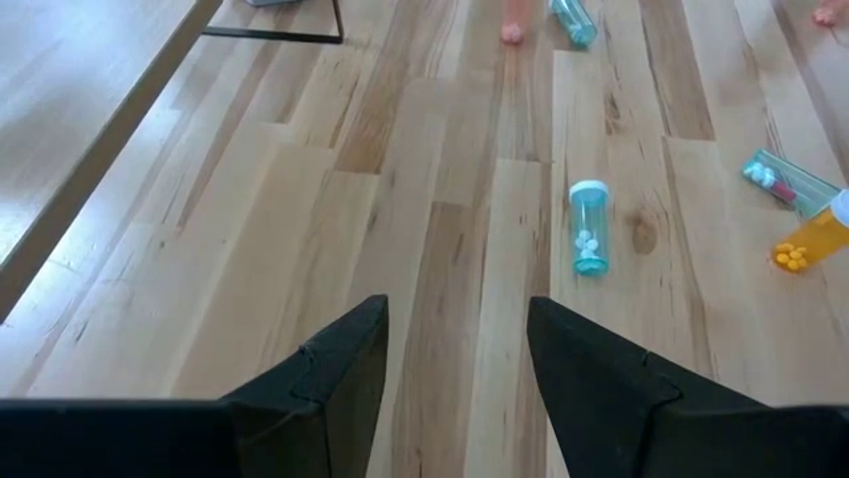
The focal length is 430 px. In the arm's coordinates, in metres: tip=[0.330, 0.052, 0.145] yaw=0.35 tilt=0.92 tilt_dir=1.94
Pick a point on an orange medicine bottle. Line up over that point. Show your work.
Orange medicine bottle: at (817, 239)
Going straight down, the gripper lands at: (456, 425)
Gap right in the image ≈ 0.228 m
Gap up in the image ≈ 0.101 m
Image right, in the arm's axes = (cos(yaw), sin(yaw)) = (cos(0.35), sin(0.35)) = (0.939, 0.343)
Image up, in the arm's axes = (-sin(yaw), cos(yaw)) = (-0.343, 0.939)
Move = gap right × image right + gap up × image up = 0.228 × (0.939, 0.343) + 0.101 × (-0.343, 0.939) = (0.179, 0.173) m
Target = tip + move = (0.330, 0.052) + (0.179, 0.173) = (0.509, 0.225) m
Length of the move = √(0.179² + 0.173²) = 0.249 m
Lined up already (within 0.02 m)? 0.249 ≥ 0.02, so no
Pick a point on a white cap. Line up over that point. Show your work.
White cap: at (585, 185)
Going straight down, the gripper lands at: (456, 425)
Gap right in the image ≈ 0.096 m
Gap up in the image ≈ 0.151 m
Image right, in the arm's axes = (cos(yaw), sin(yaw)) = (cos(0.35), sin(0.35)) = (0.939, 0.343)
Image up, in the arm's axes = (-sin(yaw), cos(yaw)) = (-0.343, 0.939)
Move = gap right × image right + gap up × image up = 0.096 × (0.939, 0.343) + 0.151 × (-0.343, 0.939) = (0.038, 0.175) m
Target = tip + move = (0.330, 0.052) + (0.038, 0.175) = (0.368, 0.227) m
Length of the move = √(0.038² + 0.175²) = 0.179 m
Lined up already (within 0.02 m)? 0.179 ≥ 0.02, so no
